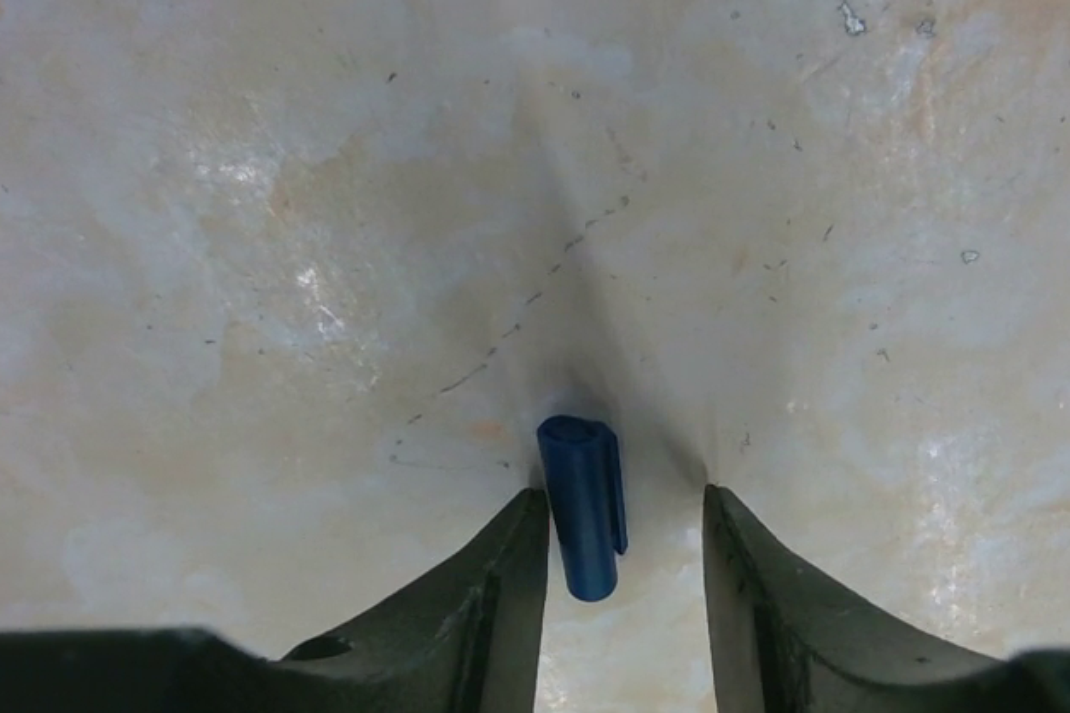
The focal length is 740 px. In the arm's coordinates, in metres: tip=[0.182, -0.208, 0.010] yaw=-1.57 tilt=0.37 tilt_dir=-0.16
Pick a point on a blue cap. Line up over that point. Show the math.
Blue cap: at (581, 512)
Where the gripper would land: (624, 504)
Error right in the picture ≈ -0.009 m
Error up in the picture ≈ 0.002 m
Picture right, in the arm's axes = (cos(yaw), sin(yaw)) = (cos(-1.57), sin(-1.57)) = (0.001, -1.000)
Picture up, in the arm's axes = (-sin(yaw), cos(yaw)) = (1.000, 0.001)
Move = error right × picture right + error up × picture up = -0.009 × (0.001, -1.000) + 0.002 × (1.000, 0.001) = (0.002, 0.009) m
New position = tip + move = (0.182, -0.208) + (0.002, 0.009) = (0.184, -0.199) m
Length of the move = √(0.002² + 0.009²) = 0.009 m
Lined up to begin with (within 0.02 m)? 0.009 < 0.02, so yes
